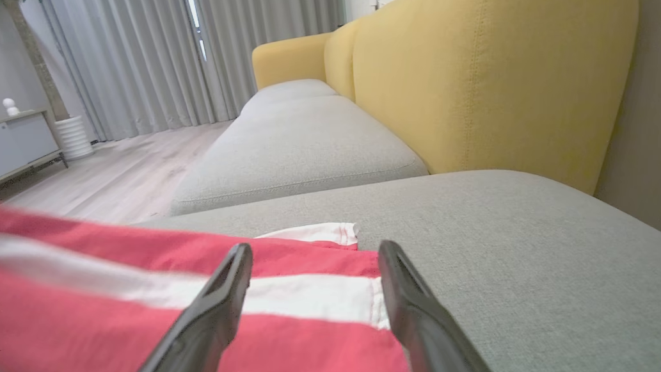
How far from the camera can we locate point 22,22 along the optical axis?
2514 millimetres

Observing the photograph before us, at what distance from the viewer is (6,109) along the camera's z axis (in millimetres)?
2414

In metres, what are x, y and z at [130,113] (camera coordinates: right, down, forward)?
(-2.228, -0.818, 3.482)

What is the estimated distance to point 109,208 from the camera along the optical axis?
1549 mm

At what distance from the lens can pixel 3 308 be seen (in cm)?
15.3

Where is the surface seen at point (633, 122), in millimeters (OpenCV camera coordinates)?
(536, -112, 587)

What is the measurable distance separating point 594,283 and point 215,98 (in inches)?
148.86

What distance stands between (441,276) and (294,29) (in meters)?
3.63

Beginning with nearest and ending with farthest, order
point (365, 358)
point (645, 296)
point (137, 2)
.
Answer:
point (365, 358), point (645, 296), point (137, 2)

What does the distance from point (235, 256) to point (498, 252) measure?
25.8cm

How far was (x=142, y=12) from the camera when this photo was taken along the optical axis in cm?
321.0

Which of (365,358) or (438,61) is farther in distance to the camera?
(438,61)

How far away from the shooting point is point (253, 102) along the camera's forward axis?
1949 mm

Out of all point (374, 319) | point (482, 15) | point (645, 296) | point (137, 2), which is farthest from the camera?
point (137, 2)

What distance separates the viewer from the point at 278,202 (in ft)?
1.44

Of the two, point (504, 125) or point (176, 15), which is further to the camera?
point (176, 15)

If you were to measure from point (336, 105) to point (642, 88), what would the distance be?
2.798ft

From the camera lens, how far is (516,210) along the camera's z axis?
13.85 inches

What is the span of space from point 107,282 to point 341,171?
481mm

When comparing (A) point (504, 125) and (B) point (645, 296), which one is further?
(A) point (504, 125)

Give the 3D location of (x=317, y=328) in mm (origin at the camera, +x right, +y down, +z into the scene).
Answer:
(-8, 91, 192)

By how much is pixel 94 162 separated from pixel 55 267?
10.034 feet

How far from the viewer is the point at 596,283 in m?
0.24
